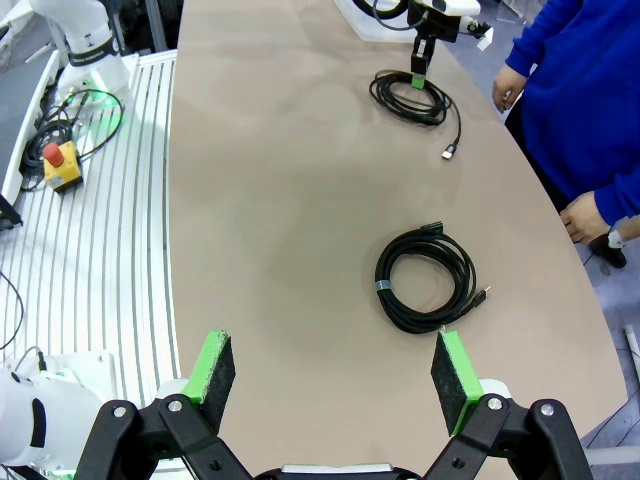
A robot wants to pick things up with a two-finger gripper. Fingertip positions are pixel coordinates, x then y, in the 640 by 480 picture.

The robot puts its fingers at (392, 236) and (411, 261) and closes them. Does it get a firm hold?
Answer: Yes

